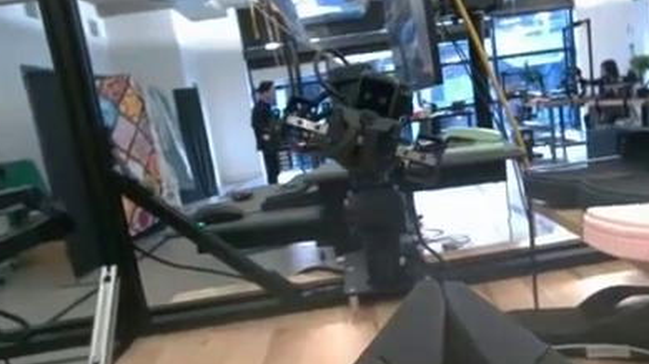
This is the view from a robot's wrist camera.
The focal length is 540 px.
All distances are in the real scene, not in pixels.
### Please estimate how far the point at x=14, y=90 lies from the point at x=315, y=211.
Roughly 389 cm

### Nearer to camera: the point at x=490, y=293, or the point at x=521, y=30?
The point at x=490, y=293

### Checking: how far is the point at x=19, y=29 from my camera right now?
Roughly 438 cm

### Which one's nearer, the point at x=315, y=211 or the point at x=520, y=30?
The point at x=315, y=211

